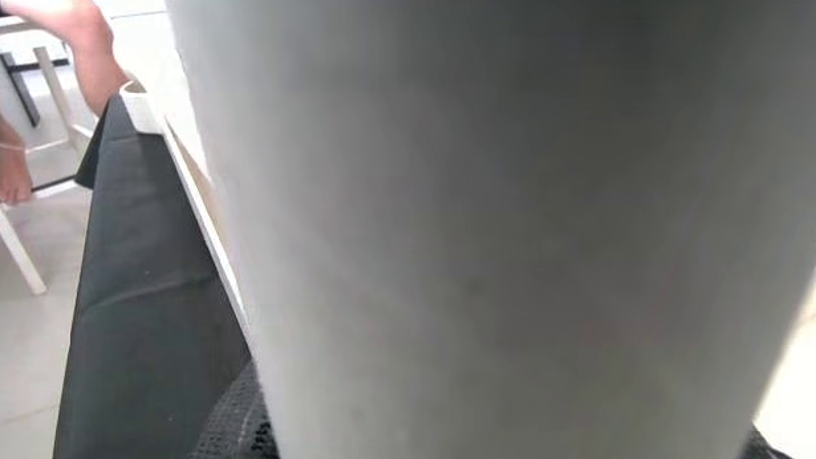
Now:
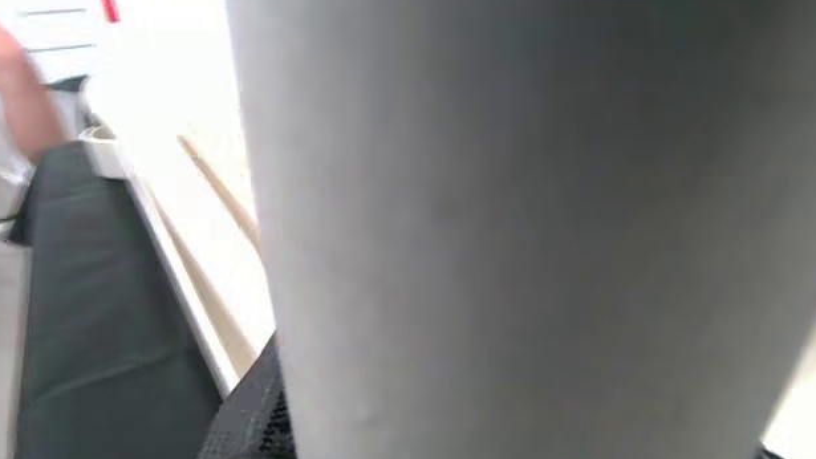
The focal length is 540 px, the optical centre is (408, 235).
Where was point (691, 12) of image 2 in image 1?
out of view
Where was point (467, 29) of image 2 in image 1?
out of view
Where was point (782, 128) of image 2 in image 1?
out of view
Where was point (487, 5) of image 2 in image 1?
out of view
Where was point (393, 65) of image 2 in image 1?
out of view
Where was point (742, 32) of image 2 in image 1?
out of view
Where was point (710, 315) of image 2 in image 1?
out of view
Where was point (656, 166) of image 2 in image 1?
out of view
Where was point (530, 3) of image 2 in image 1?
out of view
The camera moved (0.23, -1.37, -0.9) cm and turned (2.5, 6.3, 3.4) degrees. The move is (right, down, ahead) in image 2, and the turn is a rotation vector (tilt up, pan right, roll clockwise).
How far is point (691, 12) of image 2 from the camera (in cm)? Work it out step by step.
Match in image 1: out of view, so can't triangulate
Depth: about 3.9 cm
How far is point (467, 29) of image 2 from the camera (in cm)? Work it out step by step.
Match in image 1: out of view, so can't triangulate
Depth: about 4.0 cm
